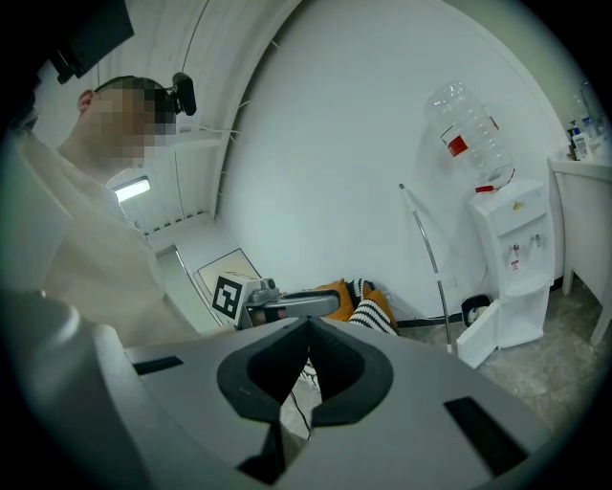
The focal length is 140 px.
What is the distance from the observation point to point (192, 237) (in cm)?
250.2

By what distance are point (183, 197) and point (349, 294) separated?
290.1cm

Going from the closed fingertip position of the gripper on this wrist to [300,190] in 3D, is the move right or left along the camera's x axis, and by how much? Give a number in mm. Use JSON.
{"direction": "left", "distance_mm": 56}

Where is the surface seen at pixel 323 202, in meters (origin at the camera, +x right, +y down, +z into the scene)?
(0.122, -0.343, 1.095)

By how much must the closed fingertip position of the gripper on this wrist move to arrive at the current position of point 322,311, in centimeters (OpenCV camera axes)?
(2.6, 3.3, 7.3)

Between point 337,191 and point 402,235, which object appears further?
point 337,191

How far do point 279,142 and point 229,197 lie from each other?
1474mm

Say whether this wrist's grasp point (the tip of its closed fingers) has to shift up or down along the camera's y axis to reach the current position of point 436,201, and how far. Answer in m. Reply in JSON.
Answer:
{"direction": "up", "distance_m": 0.297}

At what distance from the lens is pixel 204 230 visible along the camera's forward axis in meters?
2.670

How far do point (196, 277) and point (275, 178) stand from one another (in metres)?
2.350

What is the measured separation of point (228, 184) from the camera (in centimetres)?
201.5

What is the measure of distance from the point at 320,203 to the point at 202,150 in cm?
182.7

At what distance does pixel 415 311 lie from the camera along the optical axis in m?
0.931

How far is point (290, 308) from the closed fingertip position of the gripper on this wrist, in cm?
7.8

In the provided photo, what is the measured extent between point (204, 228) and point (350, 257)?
302.8cm

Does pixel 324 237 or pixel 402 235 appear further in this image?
pixel 324 237

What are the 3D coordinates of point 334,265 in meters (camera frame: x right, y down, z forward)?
(0.238, 0.176, 1.293)

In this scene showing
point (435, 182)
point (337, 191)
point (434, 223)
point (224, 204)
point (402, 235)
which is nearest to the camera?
point (435, 182)

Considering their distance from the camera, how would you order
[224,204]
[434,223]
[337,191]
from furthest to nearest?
[224,204] → [337,191] → [434,223]

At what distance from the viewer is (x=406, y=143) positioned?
0.586 m

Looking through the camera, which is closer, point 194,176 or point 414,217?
point 414,217

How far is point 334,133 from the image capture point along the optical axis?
807mm

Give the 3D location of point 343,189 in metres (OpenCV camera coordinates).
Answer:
(0.248, -0.392, 0.949)

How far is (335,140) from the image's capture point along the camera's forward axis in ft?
2.708

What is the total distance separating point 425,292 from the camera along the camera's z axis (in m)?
0.834

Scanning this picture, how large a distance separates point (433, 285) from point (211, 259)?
323.0 cm

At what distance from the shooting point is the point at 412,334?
95.5 cm
